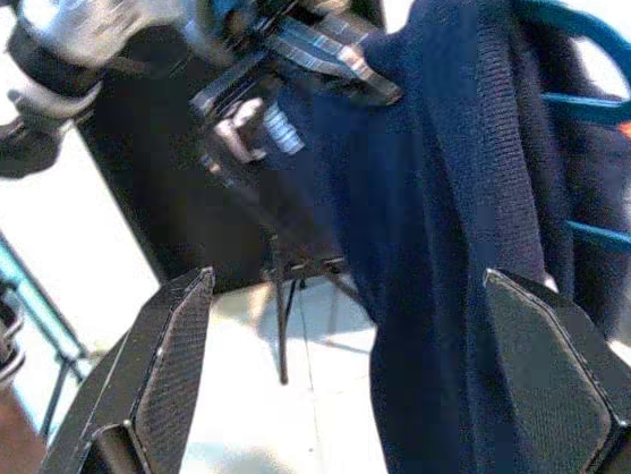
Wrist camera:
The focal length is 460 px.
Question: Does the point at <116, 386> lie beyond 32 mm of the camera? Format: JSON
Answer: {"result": true}

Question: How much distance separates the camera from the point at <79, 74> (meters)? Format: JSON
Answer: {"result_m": 0.291}

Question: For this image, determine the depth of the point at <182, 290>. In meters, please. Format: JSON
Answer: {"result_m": 0.097}

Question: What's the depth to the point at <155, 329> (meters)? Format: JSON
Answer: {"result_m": 0.083}

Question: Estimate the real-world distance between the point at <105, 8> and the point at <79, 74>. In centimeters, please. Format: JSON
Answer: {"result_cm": 5.2}

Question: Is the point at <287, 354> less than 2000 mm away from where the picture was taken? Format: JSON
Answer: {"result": true}

